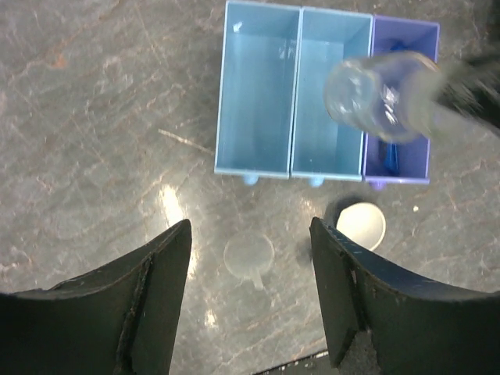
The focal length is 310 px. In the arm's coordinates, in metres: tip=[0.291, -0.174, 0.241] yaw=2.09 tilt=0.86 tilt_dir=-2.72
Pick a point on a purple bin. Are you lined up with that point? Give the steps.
Purple bin: at (419, 35)
Spot straight below the gripper: (233, 198)
Error right in the picture ≈ 0.203 m
Error up in the picture ≈ 0.181 m
Picture right, in the arm's axes = (cos(yaw), sin(yaw)) = (cos(2.09), sin(2.09)) = (-0.496, 0.868)
Picture up, in the arm's axes = (-sin(yaw), cos(yaw)) = (-0.868, -0.496)
Move = error right × picture right + error up × picture up = 0.203 × (-0.496, 0.868) + 0.181 × (-0.868, -0.496) = (-0.258, 0.086) m
Target = tip + move = (0.291, -0.174) + (-0.258, 0.086) = (0.033, -0.088) m
Length of the move = √((-0.258)² + 0.086²) = 0.272 m
Lined up (within 0.02 m)? 0.272 ≥ 0.02, so no
